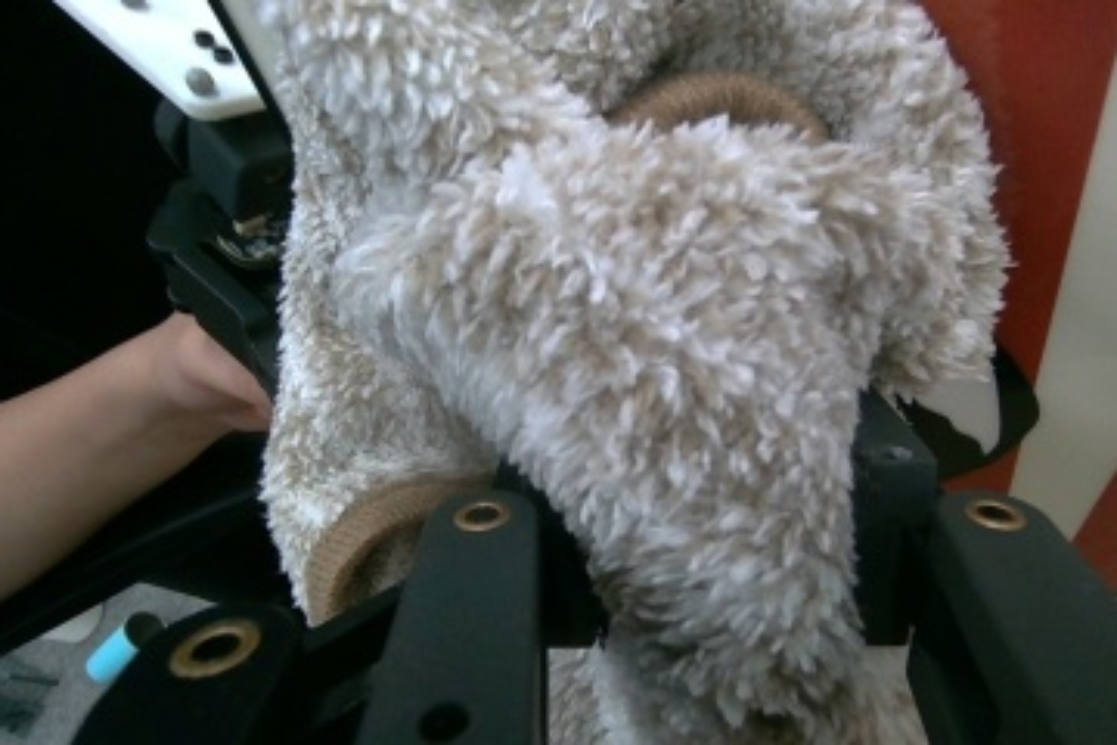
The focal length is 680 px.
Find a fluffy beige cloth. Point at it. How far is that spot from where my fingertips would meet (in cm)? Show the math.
Where the fingertips would meet: pixel (696, 424), depth: about 11.2 cm
Fluffy beige cloth: pixel (606, 302), depth: about 7.3 cm
Forward = object depth - fingertip depth = 7.3 - 11.2 = -3.9 cm
Right of the fingertips: about -1.3 cm
Down from the fingertips: about -1.6 cm
Distance = sqrt(forward^2 + right^2 + down^2) = sqrt((-3.9)^2 + (-1.3)^2 + (-1.6)^2) = 4.4 cm
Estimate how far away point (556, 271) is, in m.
0.074
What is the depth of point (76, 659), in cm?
124.3
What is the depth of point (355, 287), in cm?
8.1
